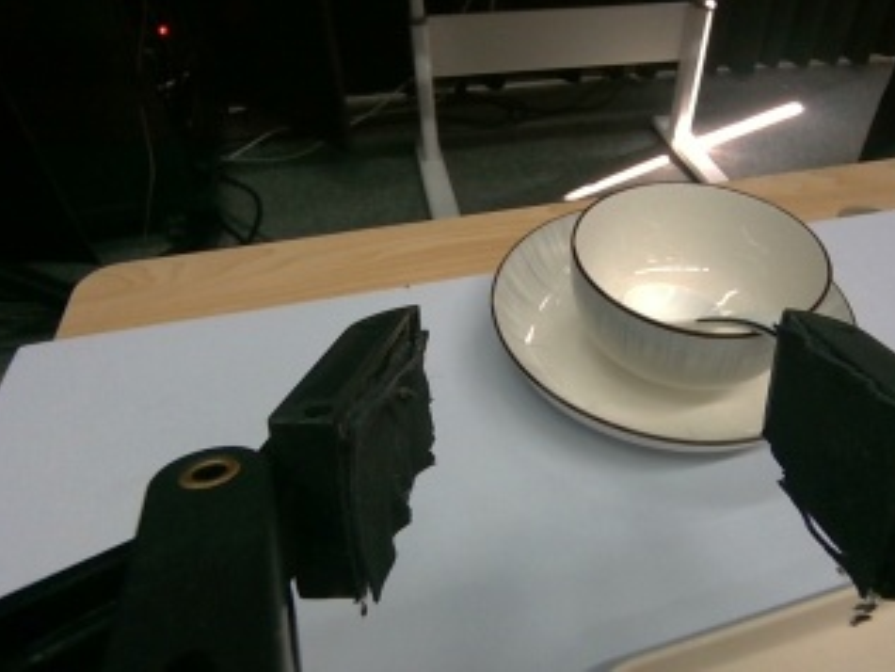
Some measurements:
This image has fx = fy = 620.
**Question:** Let's figure out how wide the bowl at (698, 258) is. Answer in centimetres.
**Answer:** 10.8

**Question:** Say the depth of the bowl at (698, 258). Answer in centimetres.
**Answer:** 32.0

